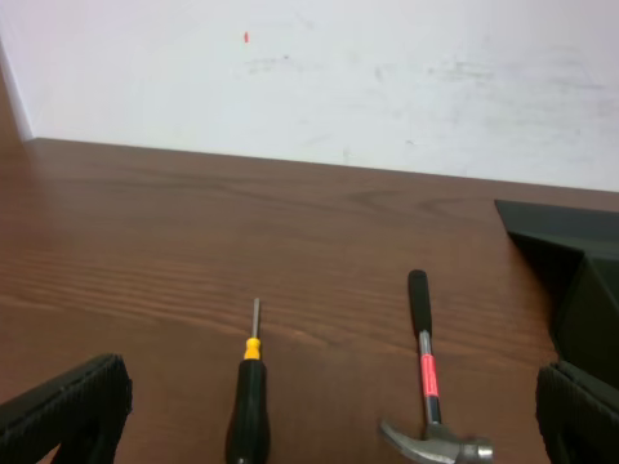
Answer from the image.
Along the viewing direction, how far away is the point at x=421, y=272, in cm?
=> ~40cm
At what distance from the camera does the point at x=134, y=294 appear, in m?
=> ~0.38m
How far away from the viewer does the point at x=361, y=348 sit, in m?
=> ~0.32m
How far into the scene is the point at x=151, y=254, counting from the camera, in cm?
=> ~43cm
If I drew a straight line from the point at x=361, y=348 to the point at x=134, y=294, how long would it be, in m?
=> ~0.20m
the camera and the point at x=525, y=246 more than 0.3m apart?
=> yes
